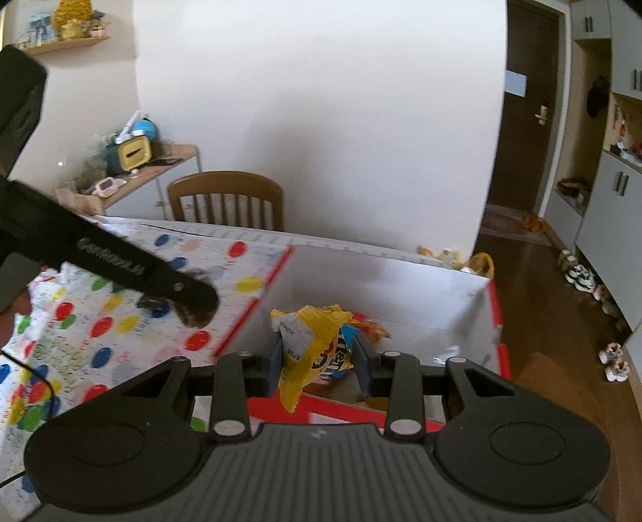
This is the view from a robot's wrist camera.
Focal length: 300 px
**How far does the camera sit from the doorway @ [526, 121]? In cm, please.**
The doorway @ [526, 121] sits about 196 cm away.

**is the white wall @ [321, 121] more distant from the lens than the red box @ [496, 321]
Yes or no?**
yes

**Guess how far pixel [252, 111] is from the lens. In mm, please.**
About 1099 mm.

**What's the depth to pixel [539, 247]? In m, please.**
Somewhere near 1.99 m.

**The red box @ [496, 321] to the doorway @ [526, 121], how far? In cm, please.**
Just about 273 cm.

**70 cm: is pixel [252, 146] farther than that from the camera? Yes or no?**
yes

